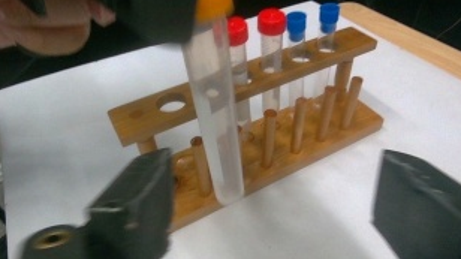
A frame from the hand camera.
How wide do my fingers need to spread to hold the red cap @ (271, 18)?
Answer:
1.9 centimetres
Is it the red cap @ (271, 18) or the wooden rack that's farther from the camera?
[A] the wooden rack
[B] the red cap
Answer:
[A]
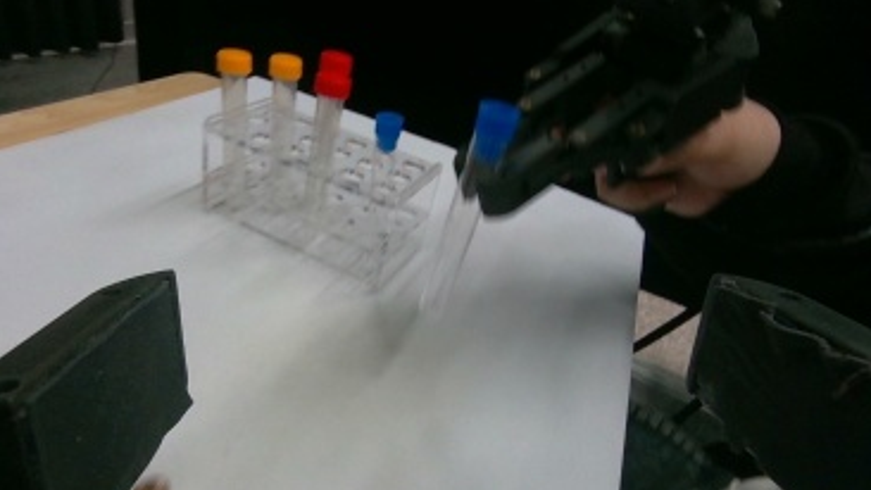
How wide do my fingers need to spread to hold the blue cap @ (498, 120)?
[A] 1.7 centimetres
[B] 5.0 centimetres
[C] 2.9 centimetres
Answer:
[A]
